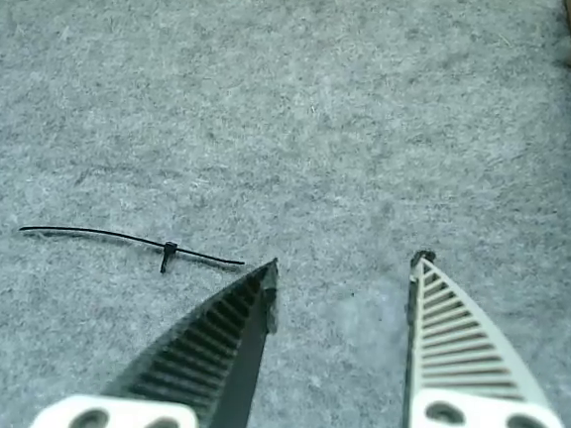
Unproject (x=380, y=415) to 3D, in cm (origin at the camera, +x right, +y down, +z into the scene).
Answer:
(3.6, 7.7, 17.2)

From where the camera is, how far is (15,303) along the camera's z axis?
20.6cm

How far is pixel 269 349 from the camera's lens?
185mm

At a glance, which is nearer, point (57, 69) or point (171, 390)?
point (171, 390)

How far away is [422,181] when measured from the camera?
7.75 inches

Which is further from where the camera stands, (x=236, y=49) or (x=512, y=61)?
(x=236, y=49)

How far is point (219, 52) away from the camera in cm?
23.2

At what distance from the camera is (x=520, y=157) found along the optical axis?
194 millimetres

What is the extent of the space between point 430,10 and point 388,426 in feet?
0.631

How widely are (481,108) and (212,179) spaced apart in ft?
0.419

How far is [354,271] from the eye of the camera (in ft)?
0.620

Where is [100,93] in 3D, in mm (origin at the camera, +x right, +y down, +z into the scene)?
(-96, -63, 234)

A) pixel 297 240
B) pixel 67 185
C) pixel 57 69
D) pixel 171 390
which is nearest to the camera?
pixel 171 390

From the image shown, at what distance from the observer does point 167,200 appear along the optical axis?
211mm

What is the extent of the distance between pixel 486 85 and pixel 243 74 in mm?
116

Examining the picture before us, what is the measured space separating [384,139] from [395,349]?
92mm

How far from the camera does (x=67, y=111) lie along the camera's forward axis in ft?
0.766

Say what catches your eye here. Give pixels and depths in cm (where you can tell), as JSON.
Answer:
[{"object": "black cable tie", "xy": [133, 238]}, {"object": "carpet", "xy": [320, 121], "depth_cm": 21.2}]
